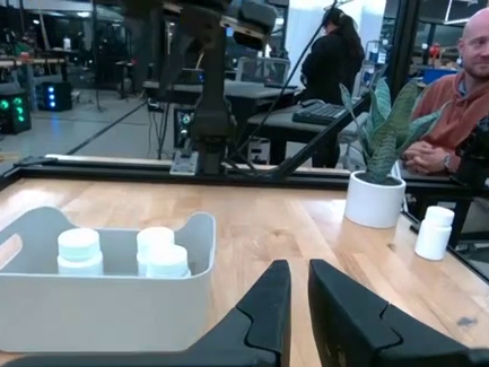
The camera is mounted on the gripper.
How far is it from the fingertips to the basket at (x=90, y=282)? Roughly is fine.
around 0.22 m
